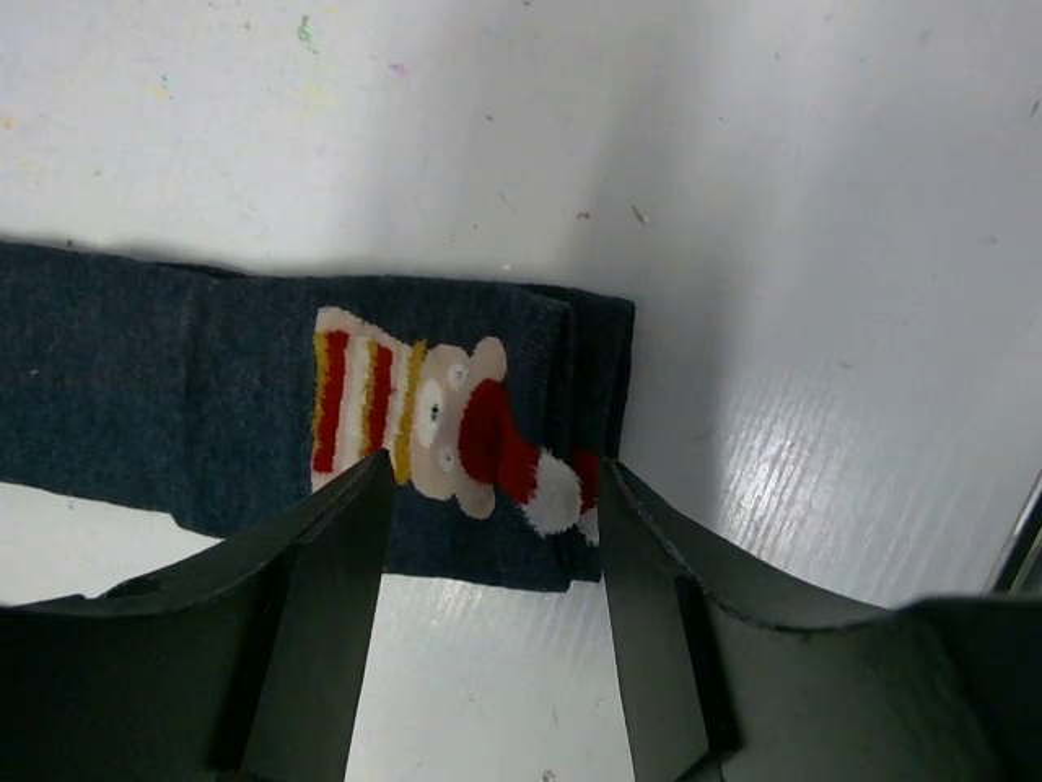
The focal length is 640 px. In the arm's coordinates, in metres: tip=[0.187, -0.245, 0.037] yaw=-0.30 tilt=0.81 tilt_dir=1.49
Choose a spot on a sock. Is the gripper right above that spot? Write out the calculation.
Sock: at (204, 395)
Where the gripper would land: (505, 462)
Gap right in the picture: about -0.092 m
Gap up in the picture: about 0.013 m
Picture right, in the arm's axes = (cos(yaw), sin(yaw)) = (cos(-0.30), sin(-0.30)) = (0.955, -0.296)
Picture up, in the arm's axes = (-sin(yaw), cos(yaw)) = (0.296, 0.955)
Move = gap right * picture right + gap up * picture up = -0.092 * (0.955, -0.296) + 0.013 * (0.296, 0.955) = (-0.084, 0.040) m
New position = tip + move = (0.187, -0.245) + (-0.084, 0.040) = (0.103, -0.205) m
Length of the move = sqrt((-0.084)^2 + 0.040^2) = 0.093 m
Lined up (within 0.02 m)? 0.093 >= 0.02, so no
